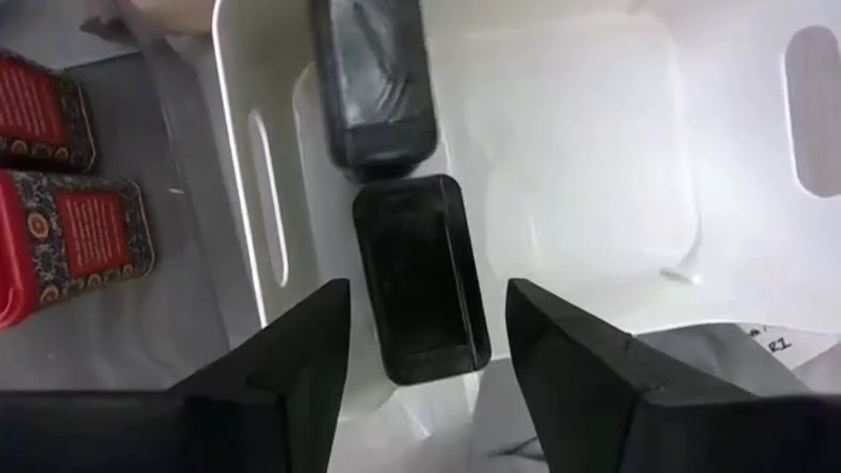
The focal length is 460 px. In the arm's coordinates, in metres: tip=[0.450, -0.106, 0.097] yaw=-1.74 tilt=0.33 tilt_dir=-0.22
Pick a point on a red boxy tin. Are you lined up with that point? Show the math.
Red boxy tin: at (40, 232)
Spot straight below the gripper: (432, 299)
Gap right in the picture ≈ -0.116 m
Gap up in the picture ≈ 0.017 m
Picture right, in the arm's axes = (cos(yaw), sin(yaw)) = (cos(-1.74), sin(-1.74)) = (-0.168, -0.986)
Picture up, in the arm's axes = (-sin(yaw), cos(yaw)) = (0.986, -0.168)
Move = gap right × picture right + gap up × picture up = -0.116 × (-0.168, -0.986) + 0.017 × (0.986, -0.168) = (0.036, 0.112) m
Goal = tip + move = (0.450, -0.106) + (0.036, 0.112) = (0.486, 0.006) m
Length of the move = √(0.036² + 0.112²) = 0.118 m
Lined up (within 0.02 m)? 0.118 ≥ 0.02, so no
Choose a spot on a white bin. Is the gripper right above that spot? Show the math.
White bin: at (622, 149)
Spot straight below the gripper: (432, 299)
Gap right in the picture ≈ 0.097 m
Gap up in the picture ≈ 0.050 m
Picture right, in the arm's axes = (cos(yaw), sin(yaw)) = (cos(-1.74), sin(-1.74)) = (-0.168, -0.986)
Picture up, in the arm's axes = (-sin(yaw), cos(yaw)) = (0.986, -0.168)
Move = gap right × picture right + gap up × picture up = 0.097 × (-0.168, -0.986) + 0.050 × (0.986, -0.168) = (0.033, -0.104) m
Goal = tip + move = (0.450, -0.106) + (0.033, -0.104) = (0.483, -0.210) m
Length of the move = √(0.033² + (-0.104)²) = 0.109 m
Lined up (within 0.02 m)? 0.109 ≥ 0.02, so no
